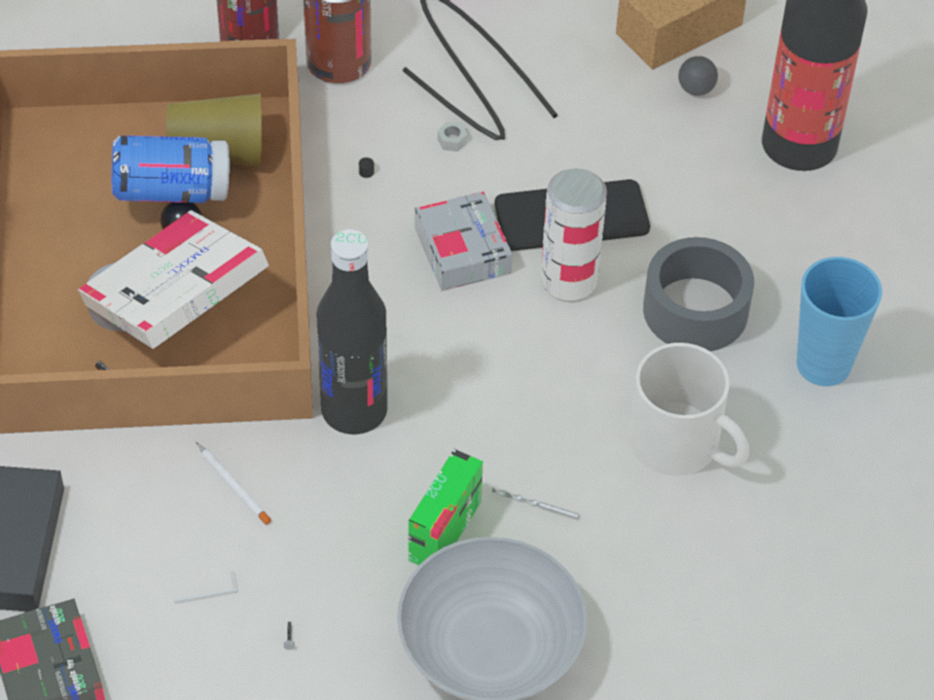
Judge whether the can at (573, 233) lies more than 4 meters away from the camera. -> no
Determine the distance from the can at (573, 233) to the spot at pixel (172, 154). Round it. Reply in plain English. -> About 0.4 meters.
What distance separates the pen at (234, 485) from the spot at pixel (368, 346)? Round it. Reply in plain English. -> About 0.2 meters apart.
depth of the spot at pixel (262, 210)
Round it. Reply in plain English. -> I'd estimate 2.3 meters.
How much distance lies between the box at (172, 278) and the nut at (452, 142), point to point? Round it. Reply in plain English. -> About 0.3 meters apart.
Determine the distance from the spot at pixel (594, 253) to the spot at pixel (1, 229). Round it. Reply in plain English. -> I'd say 0.6 meters.
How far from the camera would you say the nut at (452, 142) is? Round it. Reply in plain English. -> Roughly 2.3 meters from the viewpoint.
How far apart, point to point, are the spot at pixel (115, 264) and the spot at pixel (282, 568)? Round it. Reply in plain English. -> Just about 0.3 meters.
